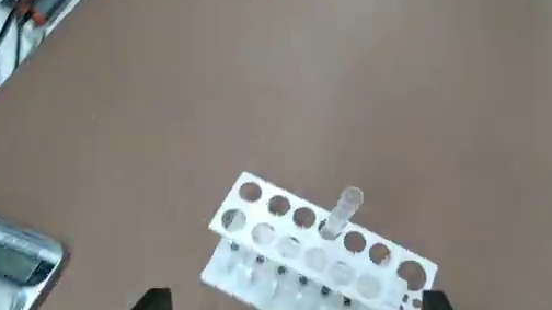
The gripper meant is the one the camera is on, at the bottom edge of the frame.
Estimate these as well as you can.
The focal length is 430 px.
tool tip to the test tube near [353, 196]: 207 millimeters
